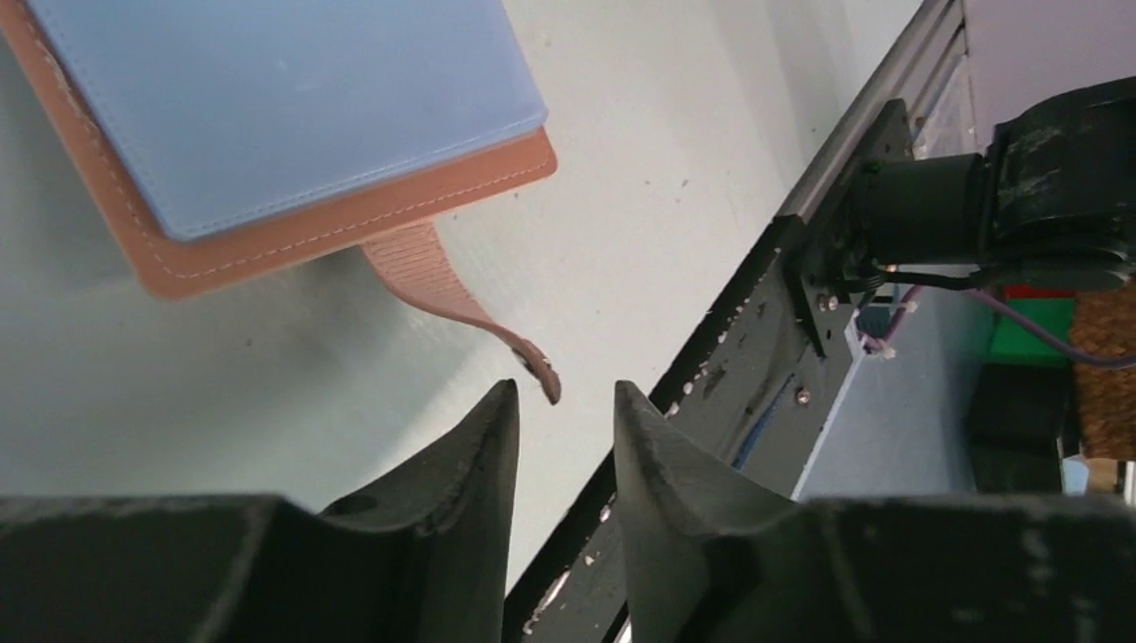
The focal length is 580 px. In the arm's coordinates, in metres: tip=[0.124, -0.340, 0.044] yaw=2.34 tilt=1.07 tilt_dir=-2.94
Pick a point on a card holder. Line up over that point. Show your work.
Card holder: pixel (377, 217)
Spot straight below the gripper: (478, 377)
Gap right in the picture ≈ -0.040 m
Gap up in the picture ≈ 0.043 m
Picture right, in the arm's axes = (cos(yaw), sin(yaw)) = (cos(2.34), sin(2.34)) = (-0.696, 0.718)
Picture up, in the arm's axes = (-sin(yaw), cos(yaw)) = (-0.718, -0.696)
Move = gap right · picture right + gap up · picture up = -0.040 · (-0.696, 0.718) + 0.043 · (-0.718, -0.696) = (-0.003, -0.059) m
Target = tip + move = (0.124, -0.340) + (-0.003, -0.059) = (0.121, -0.399) m
Distance to move = √((-0.003)² + (-0.059)²) = 0.059 m
Lined up before moving (within 0.02 m)? 0.059 ≥ 0.02, so no
